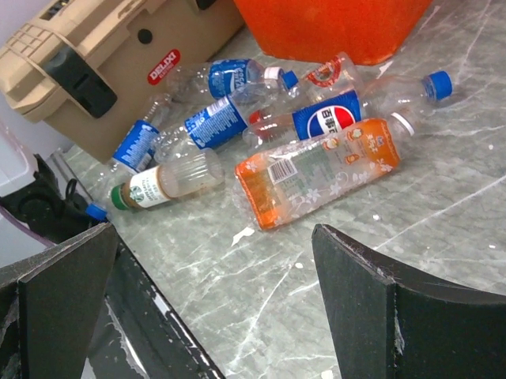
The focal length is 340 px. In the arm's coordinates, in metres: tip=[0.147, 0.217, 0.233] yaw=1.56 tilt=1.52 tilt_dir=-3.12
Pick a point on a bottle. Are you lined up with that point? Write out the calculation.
Bottle: at (192, 173)
Spot straight below the gripper: (337, 341)
Offset right in the image ≈ -0.140 m
Offset up in the image ≈ 0.215 m
Image right, in the arm's axes = (cos(yaw), sin(yaw)) = (cos(1.56), sin(1.56)) = (0.011, 1.000)
Image up, in the arm's axes = (-sin(yaw), cos(yaw)) = (-1.000, 0.011)
Move = offset right × image right + offset up × image up = -0.140 × (0.011, 1.000) + 0.215 × (-1.000, 0.011) = (-0.217, -0.138) m
Target = tip + move = (0.147, 0.217) + (-0.217, -0.138) = (-0.070, 0.079) m
Distance to move = √((-0.217)² + (-0.138)²) = 0.257 m
Lined up (within 0.02 m)? 0.257 ≥ 0.02, so no
